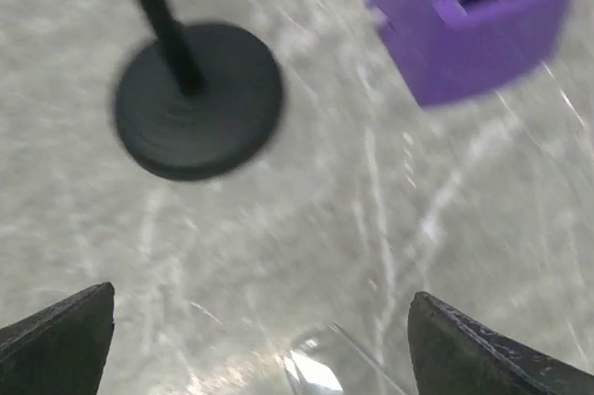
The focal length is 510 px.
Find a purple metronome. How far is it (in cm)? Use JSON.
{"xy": [473, 7], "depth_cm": 26.4}
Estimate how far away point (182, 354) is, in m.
0.286
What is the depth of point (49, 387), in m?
0.108
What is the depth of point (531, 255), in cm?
28.4
